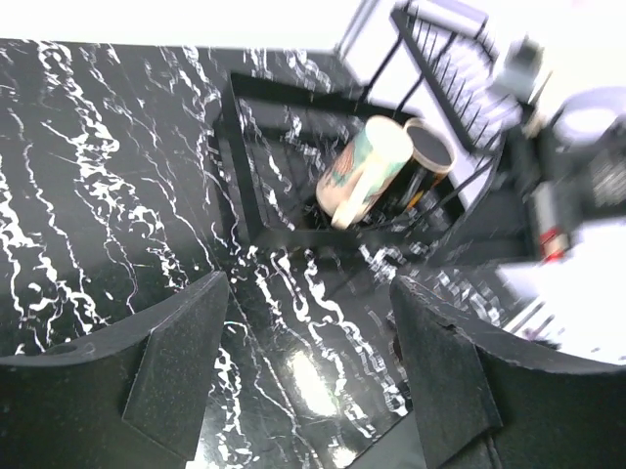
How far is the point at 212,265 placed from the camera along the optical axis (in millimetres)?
490

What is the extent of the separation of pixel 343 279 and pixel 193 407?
0.467m

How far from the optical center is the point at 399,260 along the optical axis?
2.111ft

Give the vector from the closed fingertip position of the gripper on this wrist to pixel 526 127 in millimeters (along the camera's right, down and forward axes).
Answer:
(146, -95, 108)

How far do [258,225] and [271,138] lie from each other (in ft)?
0.779

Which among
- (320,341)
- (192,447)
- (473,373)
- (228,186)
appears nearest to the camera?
(473,373)

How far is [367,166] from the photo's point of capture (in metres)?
0.510

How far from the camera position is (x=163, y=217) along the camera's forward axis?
0.493m

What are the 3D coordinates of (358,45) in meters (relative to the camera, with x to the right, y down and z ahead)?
(0.106, -0.462, 0.908)

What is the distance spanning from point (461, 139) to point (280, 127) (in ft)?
1.116

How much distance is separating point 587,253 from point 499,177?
544 mm

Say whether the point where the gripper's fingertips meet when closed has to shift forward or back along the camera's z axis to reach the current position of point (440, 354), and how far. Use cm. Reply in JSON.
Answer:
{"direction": "back", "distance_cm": 5.2}

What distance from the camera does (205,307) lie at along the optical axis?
4.80 inches

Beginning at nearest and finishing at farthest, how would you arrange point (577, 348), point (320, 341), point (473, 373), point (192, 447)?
1. point (473, 373)
2. point (192, 447)
3. point (320, 341)
4. point (577, 348)

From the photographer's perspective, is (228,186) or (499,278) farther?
(499,278)

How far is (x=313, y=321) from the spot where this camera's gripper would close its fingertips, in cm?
37.6

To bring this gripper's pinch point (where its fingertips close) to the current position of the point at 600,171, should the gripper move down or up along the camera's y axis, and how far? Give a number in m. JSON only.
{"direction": "up", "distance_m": 0.061}

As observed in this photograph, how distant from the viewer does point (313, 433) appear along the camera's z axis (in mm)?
439

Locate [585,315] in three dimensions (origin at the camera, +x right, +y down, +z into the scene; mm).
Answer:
(509, 145, 708)

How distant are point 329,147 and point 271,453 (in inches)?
20.13

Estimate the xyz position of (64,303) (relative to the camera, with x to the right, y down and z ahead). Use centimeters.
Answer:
(-26.1, 6.8, 39.3)

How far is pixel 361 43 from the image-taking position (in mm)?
904

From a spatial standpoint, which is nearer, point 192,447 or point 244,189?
point 192,447

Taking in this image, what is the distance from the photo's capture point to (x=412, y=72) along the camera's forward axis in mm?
837

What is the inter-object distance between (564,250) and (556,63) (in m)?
0.130

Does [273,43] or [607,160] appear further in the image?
[273,43]

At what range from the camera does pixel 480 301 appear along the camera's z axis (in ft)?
2.238
